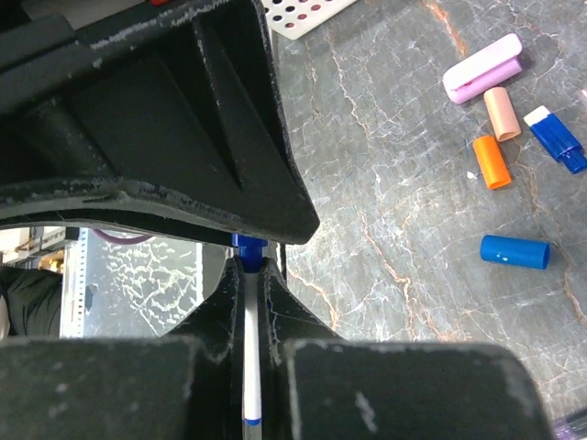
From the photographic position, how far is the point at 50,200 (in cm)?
6.5

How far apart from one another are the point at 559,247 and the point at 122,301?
0.52 m

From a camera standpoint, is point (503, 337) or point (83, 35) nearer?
point (83, 35)

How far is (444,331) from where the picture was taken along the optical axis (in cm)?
25.7

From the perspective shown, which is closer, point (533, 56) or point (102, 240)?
point (533, 56)

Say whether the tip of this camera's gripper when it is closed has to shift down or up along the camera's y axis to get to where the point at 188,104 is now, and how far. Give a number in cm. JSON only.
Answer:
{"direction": "up", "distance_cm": 4.6}

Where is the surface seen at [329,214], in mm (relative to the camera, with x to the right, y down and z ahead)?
(29, -5, 327)

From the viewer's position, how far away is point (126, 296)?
0.54 metres

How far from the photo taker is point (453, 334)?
25.4 cm

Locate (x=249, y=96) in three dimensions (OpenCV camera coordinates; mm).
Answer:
(-13, -35, 111)

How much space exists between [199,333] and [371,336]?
0.765 ft

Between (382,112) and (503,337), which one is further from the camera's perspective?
(382,112)

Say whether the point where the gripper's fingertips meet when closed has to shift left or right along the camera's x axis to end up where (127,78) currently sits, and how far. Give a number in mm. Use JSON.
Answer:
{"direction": "left", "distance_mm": 21}

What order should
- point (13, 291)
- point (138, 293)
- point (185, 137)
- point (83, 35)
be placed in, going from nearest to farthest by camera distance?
point (83, 35) < point (185, 137) < point (138, 293) < point (13, 291)

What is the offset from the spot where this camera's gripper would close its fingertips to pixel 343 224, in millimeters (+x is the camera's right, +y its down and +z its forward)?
(54, -14, 168)

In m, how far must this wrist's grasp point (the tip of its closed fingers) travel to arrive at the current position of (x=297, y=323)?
0.07

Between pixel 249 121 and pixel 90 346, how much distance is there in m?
0.09

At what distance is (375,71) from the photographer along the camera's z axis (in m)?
0.31

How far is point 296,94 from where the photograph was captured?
0.37 m

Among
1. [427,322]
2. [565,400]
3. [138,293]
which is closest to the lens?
[565,400]

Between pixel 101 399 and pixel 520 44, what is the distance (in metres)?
0.27

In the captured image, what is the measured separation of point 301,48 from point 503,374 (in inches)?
14.84

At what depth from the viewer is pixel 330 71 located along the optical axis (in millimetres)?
342

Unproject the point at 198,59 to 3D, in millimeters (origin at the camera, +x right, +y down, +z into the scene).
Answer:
(-22, -38, 91)

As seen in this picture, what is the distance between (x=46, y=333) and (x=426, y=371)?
0.94 m

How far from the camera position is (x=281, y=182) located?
124mm

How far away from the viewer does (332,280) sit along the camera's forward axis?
0.32m
